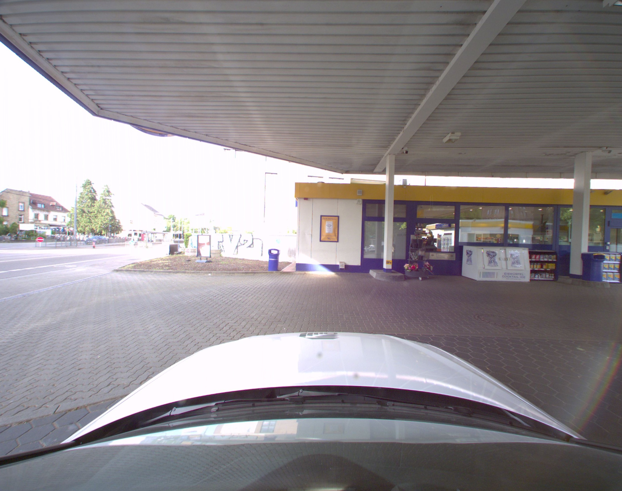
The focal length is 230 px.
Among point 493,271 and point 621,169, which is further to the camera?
point 621,169

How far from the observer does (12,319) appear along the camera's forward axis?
15.4 feet

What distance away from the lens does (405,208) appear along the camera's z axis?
9.33m

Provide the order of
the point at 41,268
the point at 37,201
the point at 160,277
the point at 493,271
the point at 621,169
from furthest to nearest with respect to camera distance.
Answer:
the point at 37,201 > the point at 41,268 > the point at 621,169 > the point at 160,277 > the point at 493,271

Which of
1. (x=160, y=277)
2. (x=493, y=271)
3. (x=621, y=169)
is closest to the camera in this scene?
(x=493, y=271)

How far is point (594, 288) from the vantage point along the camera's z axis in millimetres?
7318

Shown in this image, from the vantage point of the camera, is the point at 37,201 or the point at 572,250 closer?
the point at 572,250

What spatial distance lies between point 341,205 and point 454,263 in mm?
5027

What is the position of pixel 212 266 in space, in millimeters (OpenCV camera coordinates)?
(-4834, 1039, 10886)

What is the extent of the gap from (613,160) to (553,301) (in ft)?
25.2

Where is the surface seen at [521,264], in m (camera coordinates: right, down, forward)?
(7.27, 0.71, 8.21)

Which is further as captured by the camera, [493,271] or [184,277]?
[184,277]

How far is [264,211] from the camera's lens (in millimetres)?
39895

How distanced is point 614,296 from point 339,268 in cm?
784

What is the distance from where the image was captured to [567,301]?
5.93 meters

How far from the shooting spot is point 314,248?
938cm

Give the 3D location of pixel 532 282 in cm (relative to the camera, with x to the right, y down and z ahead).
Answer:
(761, 132, 816)

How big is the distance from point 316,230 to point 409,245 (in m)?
3.55

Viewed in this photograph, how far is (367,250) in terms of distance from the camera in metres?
9.40

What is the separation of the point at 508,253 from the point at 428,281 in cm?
329

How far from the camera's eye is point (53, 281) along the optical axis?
29.4 feet

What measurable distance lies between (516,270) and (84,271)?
18976 mm

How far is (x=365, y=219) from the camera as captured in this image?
9.35 metres
